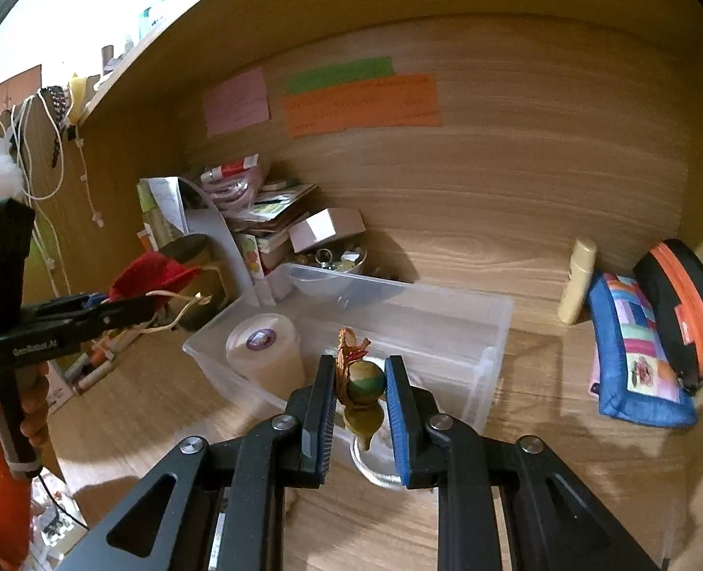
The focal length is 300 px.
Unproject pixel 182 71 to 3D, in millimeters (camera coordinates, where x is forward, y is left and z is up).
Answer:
(263, 218, 275)

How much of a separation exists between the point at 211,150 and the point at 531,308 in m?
0.56

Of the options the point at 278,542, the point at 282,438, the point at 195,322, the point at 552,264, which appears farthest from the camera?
the point at 195,322

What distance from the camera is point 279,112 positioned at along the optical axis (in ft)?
1.20

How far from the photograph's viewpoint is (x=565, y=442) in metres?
0.18

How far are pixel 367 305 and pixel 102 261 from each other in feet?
1.42

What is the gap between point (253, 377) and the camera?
8.96 inches

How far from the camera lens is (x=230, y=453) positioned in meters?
0.07

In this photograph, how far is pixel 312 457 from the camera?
0.222ft

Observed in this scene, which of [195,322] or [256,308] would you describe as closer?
[256,308]

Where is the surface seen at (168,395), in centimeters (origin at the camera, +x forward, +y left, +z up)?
(28.8, 21.6, -12.8)

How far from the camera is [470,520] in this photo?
42 mm

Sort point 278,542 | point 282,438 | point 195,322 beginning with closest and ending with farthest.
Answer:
point 278,542
point 282,438
point 195,322

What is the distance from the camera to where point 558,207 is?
0.27 meters

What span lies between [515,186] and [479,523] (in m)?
0.33

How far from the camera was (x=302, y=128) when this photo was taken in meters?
0.37

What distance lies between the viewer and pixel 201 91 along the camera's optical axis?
39.0 centimetres

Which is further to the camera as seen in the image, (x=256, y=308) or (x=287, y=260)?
(x=287, y=260)

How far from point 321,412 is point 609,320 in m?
0.28

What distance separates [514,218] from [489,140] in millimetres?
95

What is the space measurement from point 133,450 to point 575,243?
0.53m

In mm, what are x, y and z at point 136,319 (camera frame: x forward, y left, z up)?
(166, 148, -22)
